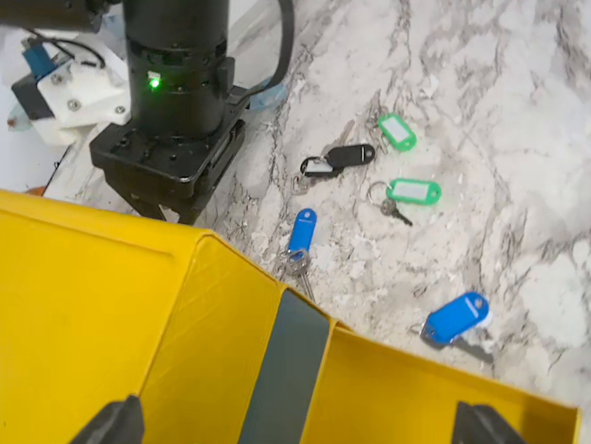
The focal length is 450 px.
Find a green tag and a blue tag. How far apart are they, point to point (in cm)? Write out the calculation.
Green tag: pixel (408, 190), depth ~ 39.6 cm
Blue tag: pixel (306, 220), depth ~ 43.0 cm
Difference across the image ~ 9.3 cm
Depth difference = 43.0 - 39.6 = 3.4 cm
Total distance = sqrt(difference across the image**2 + depth difference**2) = sqrt(9.3**2 + 3.4**2) = 9.9 cm
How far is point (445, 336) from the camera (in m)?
0.328
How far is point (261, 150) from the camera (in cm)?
50.2
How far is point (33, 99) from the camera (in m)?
0.284
